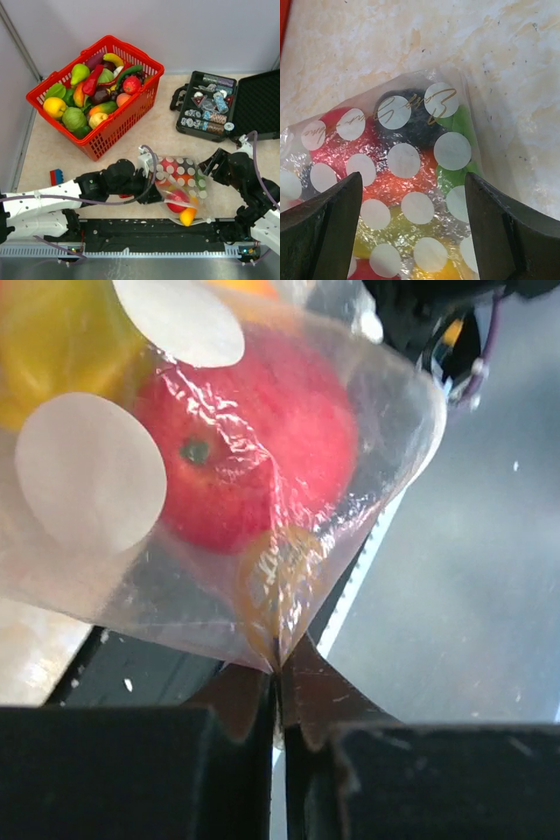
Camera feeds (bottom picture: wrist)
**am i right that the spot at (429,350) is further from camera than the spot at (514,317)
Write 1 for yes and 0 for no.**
0

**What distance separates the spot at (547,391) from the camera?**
47.8 cm.

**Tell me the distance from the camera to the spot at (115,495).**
14.7 cm.

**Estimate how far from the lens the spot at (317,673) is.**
9.8 cm.

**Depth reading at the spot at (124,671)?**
22.9 cm.

